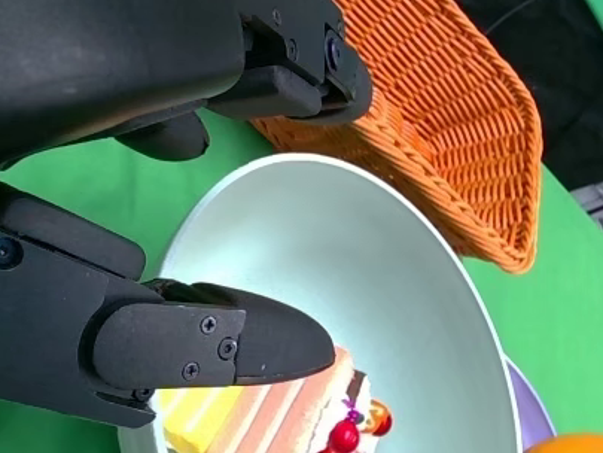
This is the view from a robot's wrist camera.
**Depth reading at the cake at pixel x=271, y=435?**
225 mm

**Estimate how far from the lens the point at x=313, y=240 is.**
307 mm

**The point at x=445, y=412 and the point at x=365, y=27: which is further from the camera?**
The point at x=365, y=27

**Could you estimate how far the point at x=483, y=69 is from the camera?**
468 mm

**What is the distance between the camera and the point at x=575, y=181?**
1127 mm

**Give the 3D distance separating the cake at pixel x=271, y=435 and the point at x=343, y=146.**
183 mm

